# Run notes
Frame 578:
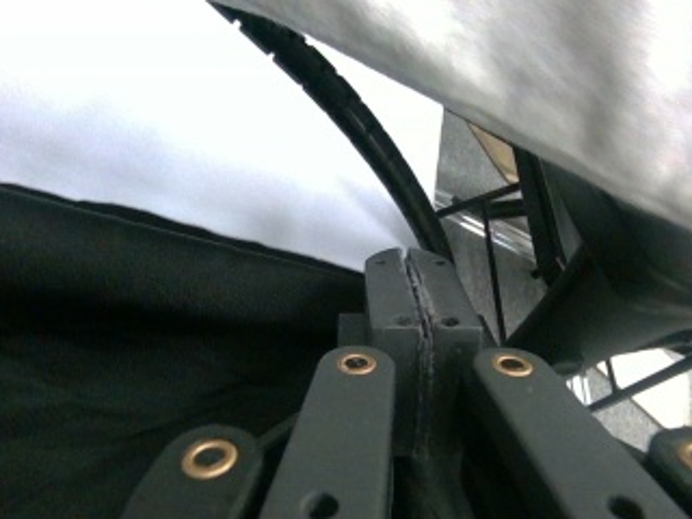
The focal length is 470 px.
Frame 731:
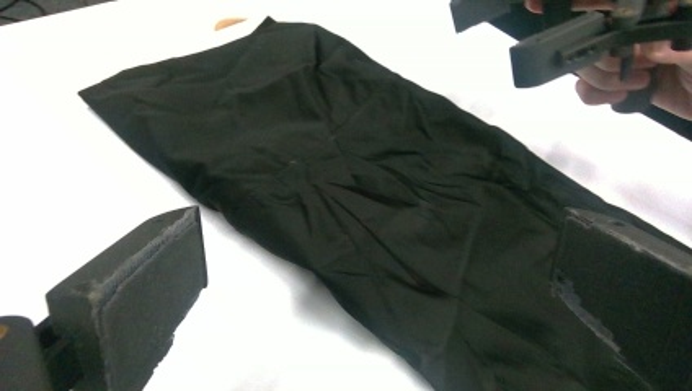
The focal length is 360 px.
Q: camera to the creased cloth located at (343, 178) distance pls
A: about 20 cm
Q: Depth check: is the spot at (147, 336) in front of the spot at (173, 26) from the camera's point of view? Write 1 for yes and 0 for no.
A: 1
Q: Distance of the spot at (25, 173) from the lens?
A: about 17 cm
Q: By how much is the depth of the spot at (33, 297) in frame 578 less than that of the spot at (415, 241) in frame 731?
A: 10 cm
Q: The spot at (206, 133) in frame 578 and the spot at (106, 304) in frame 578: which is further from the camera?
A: the spot at (206, 133) in frame 578
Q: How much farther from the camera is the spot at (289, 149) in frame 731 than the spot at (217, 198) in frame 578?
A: 3 cm
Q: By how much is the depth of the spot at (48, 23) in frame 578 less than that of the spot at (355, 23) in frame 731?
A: 17 cm
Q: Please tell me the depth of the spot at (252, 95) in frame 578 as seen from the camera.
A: about 19 cm
